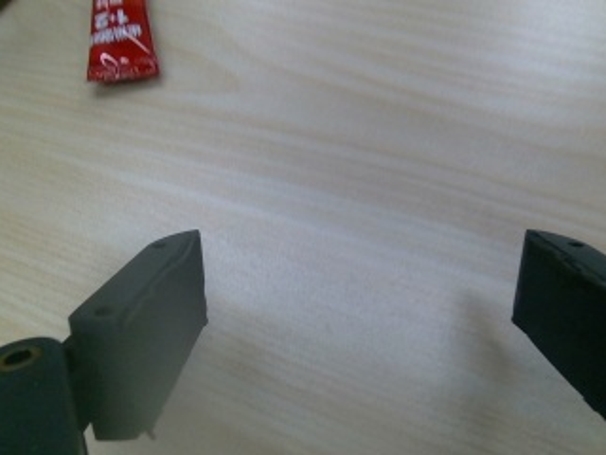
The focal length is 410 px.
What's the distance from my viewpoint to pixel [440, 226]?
approx. 12.7 cm
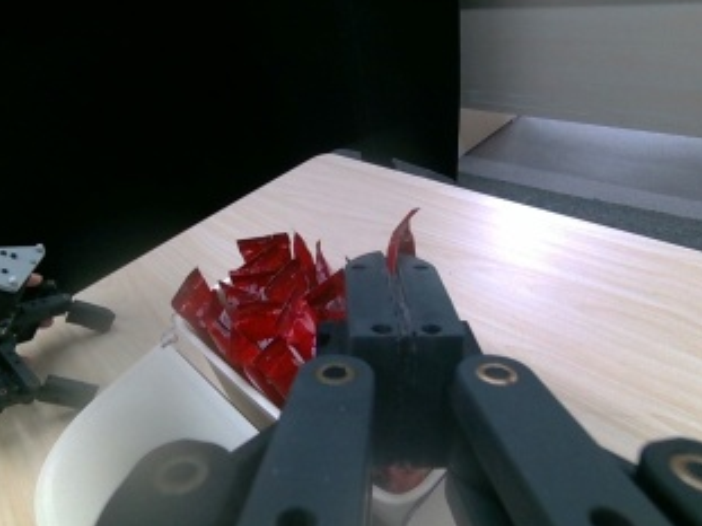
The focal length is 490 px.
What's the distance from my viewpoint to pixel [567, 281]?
approx. 41.6 cm
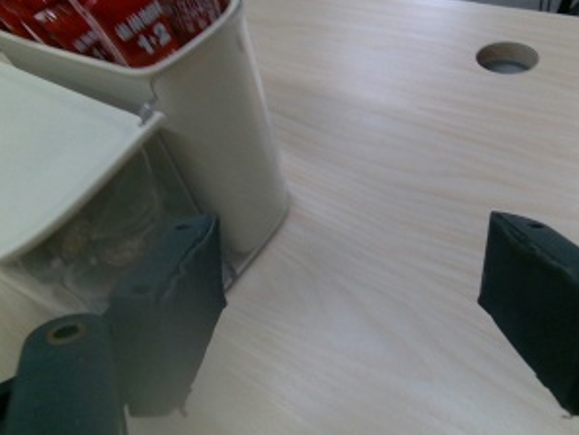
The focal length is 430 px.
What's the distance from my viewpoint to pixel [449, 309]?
approx. 21.9 cm
